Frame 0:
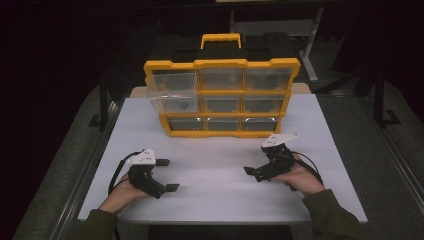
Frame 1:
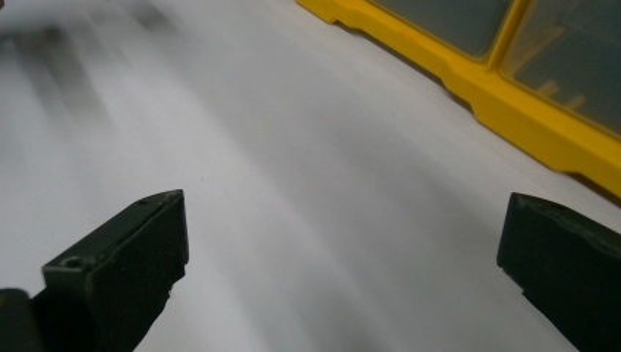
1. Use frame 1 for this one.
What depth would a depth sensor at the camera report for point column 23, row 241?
About 0.176 metres.
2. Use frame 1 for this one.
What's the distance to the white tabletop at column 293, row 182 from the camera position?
Around 0.180 metres.
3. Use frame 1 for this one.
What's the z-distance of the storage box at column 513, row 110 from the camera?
It's 0.166 metres away.
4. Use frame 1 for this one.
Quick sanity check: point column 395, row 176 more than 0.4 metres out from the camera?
nope
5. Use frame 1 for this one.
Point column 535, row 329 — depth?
Around 0.131 metres.
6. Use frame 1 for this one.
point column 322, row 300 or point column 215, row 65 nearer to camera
Point column 322, row 300.
